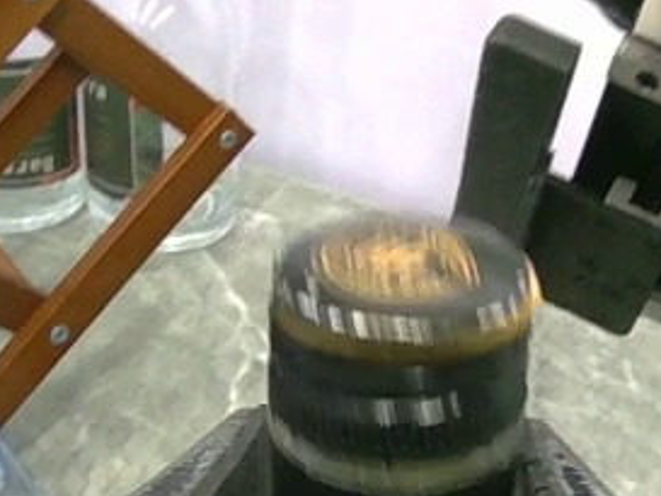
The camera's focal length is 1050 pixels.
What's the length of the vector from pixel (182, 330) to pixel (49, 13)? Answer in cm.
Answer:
24.5
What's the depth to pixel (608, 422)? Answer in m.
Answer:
0.541
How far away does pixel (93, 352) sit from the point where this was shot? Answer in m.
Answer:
0.565
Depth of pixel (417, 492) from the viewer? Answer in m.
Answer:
0.127
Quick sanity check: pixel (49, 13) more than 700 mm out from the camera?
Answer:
No
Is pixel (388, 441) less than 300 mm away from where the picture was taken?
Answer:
Yes
